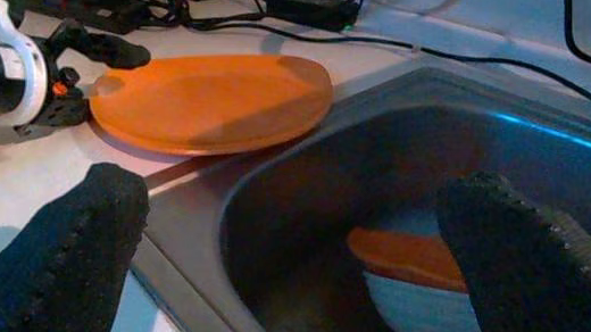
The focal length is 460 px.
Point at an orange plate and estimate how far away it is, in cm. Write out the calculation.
Position in the image: (201, 105)
Opposite edges: (91, 107), (331, 103)
Span in the image = sqrt((331 - 91)^2 + (107 - 103)^2) = 240 px
True span: about 22.0 cm
Depth = focal length * true span / span in the image = 460 * 22.0 / 240 = 42.2 cm
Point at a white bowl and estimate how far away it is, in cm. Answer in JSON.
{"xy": [433, 320], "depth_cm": 37.1}
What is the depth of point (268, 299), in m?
0.426
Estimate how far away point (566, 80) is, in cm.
48.0
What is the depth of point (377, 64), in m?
0.551
